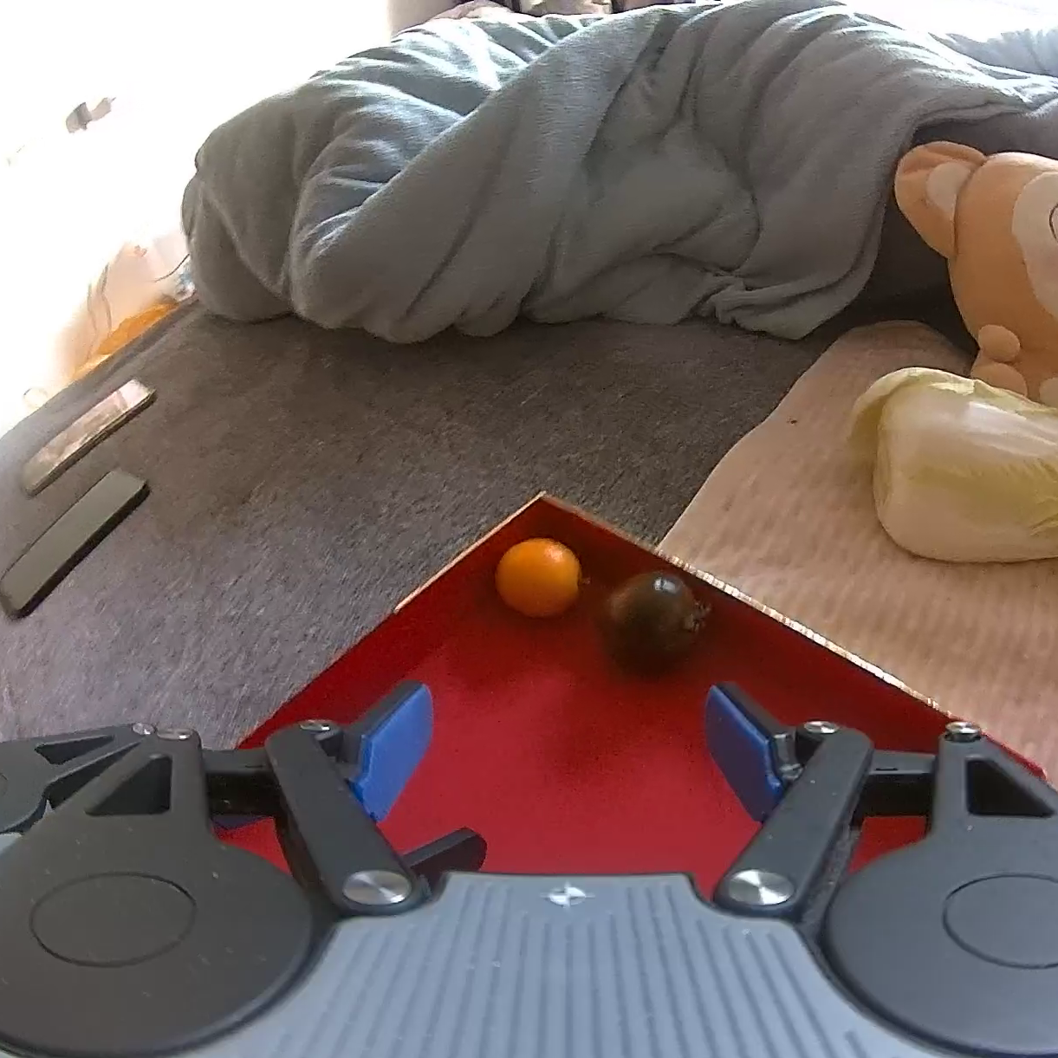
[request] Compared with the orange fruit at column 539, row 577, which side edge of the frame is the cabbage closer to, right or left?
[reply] Right
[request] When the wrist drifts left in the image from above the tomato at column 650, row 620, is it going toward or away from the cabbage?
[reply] Away from
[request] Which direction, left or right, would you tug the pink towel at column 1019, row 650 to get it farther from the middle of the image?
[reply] Right
